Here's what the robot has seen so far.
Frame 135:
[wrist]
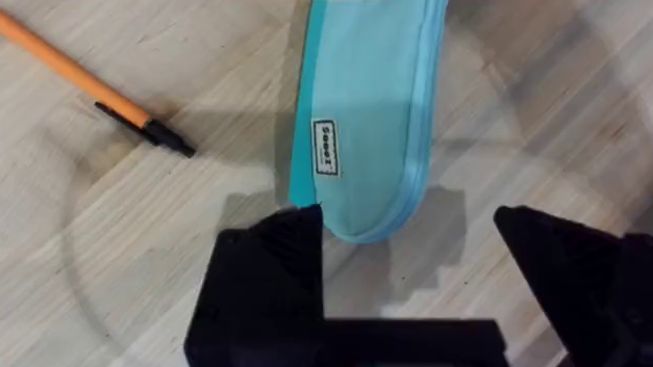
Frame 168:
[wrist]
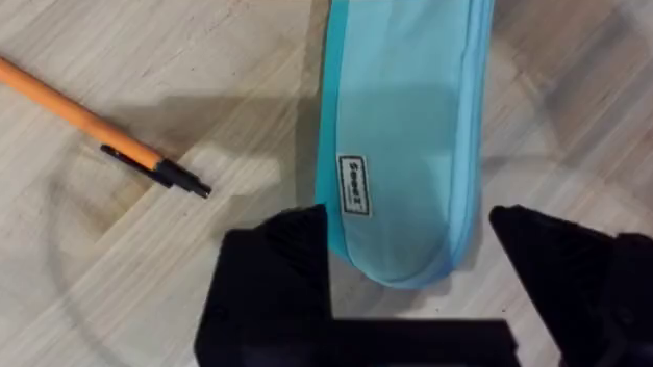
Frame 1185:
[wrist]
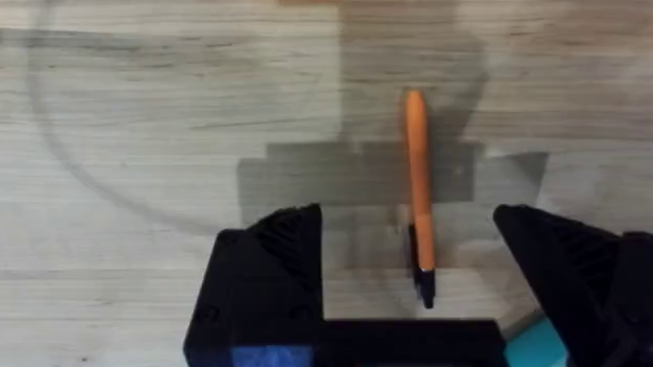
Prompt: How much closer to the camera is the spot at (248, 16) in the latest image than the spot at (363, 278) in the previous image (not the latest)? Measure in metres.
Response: 0.074

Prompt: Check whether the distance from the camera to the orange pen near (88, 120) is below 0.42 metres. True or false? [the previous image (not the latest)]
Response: True

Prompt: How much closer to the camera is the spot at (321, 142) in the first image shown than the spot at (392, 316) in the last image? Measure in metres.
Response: 0.044

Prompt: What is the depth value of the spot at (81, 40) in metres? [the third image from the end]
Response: 0.233

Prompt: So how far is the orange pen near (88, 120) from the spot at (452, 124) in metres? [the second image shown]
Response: 0.193

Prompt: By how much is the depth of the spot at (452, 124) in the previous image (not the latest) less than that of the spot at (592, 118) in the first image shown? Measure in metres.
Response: 0.156

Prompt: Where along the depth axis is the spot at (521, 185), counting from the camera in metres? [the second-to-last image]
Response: 0.280

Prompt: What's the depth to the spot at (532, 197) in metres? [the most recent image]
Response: 0.236

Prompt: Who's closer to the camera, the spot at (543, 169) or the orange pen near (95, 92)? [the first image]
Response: orange pen near (95, 92)

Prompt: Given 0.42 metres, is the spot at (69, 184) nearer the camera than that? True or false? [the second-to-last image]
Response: True

